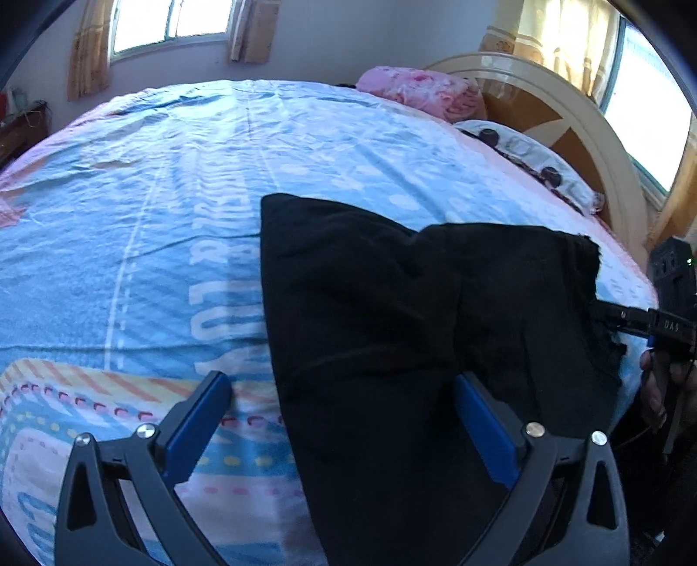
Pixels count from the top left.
estimated 3D distance, the bedsheet seen at column 131, row 227 to the black pants seen at column 392, row 327: 19.8 centimeters
viewer distance to the bedsheet seen at column 131, row 227: 15.2 centimeters
the black pants seen at column 392, row 327 camera distance: 11.0 centimeters
depth reading for the spot at column 455, row 262: 13.0 centimeters
real distance the spot at column 346, row 149 to the spot at column 369, row 161: 4.1 centimeters
Euclidean the spot at column 216, row 429–the spot at column 455, row 262: 13.6 centimeters
the spot at column 216, row 429 camera distance: 8.6 centimeters
